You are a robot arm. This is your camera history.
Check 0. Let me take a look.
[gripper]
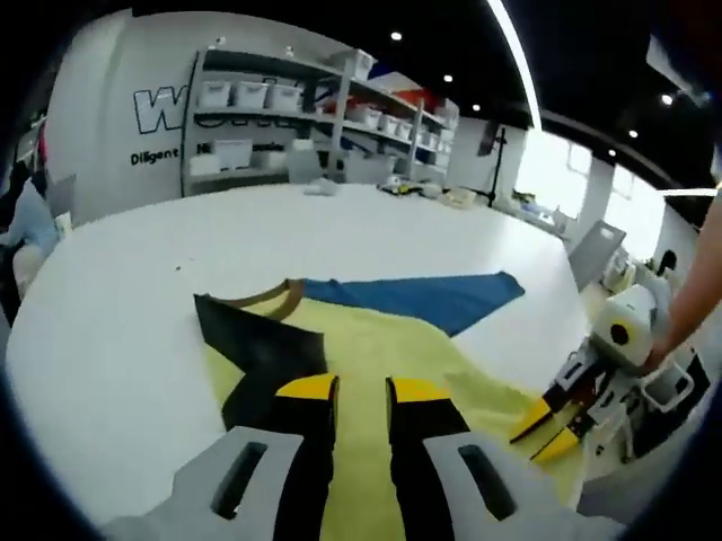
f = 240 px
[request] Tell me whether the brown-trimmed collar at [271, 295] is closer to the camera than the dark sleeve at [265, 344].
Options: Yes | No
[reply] No
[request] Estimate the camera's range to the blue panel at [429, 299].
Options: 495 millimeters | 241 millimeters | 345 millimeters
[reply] 345 millimeters
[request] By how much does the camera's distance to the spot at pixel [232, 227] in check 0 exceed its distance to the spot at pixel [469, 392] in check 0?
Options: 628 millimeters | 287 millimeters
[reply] 287 millimeters
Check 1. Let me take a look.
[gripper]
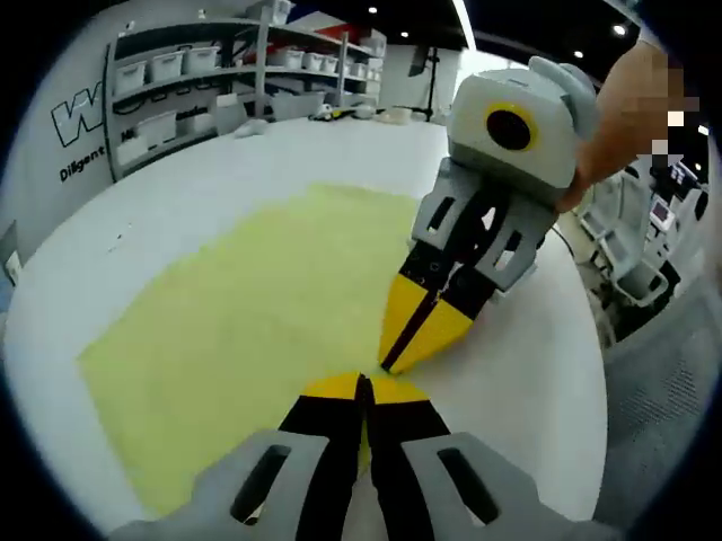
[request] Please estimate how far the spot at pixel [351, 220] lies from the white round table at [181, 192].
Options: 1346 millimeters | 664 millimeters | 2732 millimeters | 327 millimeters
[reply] 327 millimeters
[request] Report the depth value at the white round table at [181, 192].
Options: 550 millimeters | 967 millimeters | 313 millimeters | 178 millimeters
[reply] 313 millimeters
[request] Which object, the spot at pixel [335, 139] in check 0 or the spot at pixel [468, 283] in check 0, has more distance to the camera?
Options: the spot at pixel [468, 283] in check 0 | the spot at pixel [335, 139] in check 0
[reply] the spot at pixel [335, 139] in check 0
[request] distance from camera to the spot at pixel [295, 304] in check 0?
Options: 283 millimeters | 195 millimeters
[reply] 283 millimeters
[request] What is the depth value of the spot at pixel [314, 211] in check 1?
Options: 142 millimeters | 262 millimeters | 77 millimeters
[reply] 262 millimeters
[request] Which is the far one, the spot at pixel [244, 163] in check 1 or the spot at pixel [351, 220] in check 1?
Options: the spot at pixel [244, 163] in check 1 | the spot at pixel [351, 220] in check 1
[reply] the spot at pixel [244, 163] in check 1
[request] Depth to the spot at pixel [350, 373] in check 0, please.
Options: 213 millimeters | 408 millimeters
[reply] 213 millimeters
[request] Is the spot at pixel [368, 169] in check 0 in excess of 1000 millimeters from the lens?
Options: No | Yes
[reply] Yes
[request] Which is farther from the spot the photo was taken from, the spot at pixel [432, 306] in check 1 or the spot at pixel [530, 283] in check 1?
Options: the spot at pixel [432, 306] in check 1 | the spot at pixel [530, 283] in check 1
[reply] the spot at pixel [530, 283] in check 1
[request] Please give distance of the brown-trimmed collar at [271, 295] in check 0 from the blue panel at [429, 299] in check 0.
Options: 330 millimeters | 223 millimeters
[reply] 223 millimeters
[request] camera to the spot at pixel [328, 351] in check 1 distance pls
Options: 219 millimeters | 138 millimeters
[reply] 138 millimeters
